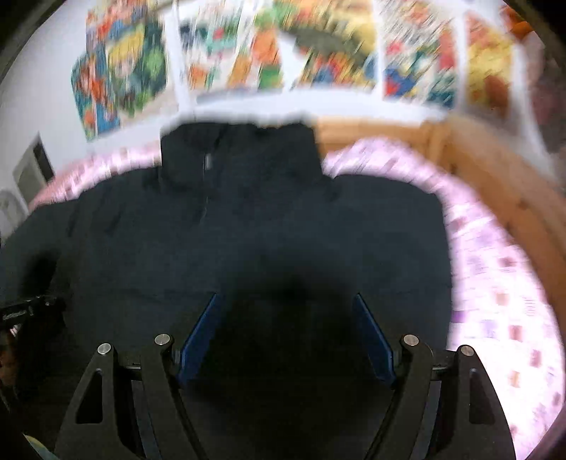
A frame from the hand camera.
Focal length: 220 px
The estimated depth of the spot at pixel (100, 194) from the camera is 24 cm.
Of the spot at pixel (176, 272) and the spot at pixel (230, 369), nearest the camera position is the spot at pixel (230, 369).
Checking the spot at pixel (335, 406) against the spot at pixel (152, 315), the farther from the camera turns out to be the spot at pixel (152, 315).
